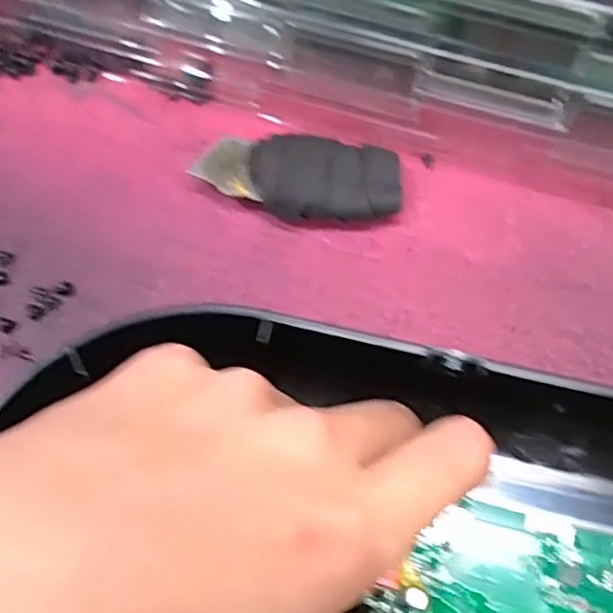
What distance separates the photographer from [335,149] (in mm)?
233

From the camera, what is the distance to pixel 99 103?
264 millimetres

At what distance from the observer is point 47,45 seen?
0.265 meters

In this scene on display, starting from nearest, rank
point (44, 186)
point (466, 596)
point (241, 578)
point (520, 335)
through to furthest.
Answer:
point (241, 578)
point (466, 596)
point (520, 335)
point (44, 186)

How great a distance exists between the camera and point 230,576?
0.433ft

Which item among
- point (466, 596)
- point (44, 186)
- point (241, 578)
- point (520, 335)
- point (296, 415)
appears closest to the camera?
point (241, 578)

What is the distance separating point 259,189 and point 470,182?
79 millimetres

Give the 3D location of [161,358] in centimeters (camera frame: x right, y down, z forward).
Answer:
(-3.7, 1.3, 16.9)

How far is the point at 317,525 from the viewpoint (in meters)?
0.138

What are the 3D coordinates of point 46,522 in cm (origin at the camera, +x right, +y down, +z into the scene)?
(-5.2, 4.3, 13.2)

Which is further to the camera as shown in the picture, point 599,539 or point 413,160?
point 413,160

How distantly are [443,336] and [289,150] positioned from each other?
84 mm

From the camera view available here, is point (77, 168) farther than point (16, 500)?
Yes

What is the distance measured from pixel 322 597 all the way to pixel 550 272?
14.5cm

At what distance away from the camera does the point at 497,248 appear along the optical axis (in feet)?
0.775

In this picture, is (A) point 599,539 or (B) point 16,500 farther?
(A) point 599,539

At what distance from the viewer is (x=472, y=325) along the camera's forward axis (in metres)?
0.229

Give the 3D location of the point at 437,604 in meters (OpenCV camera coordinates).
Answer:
(0.038, 0.086, 0.192)

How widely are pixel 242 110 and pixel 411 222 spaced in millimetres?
82

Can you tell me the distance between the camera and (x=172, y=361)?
16.8cm

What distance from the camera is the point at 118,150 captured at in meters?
0.255

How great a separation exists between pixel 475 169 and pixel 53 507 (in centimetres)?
18.6

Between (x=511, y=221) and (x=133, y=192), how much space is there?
14.0cm
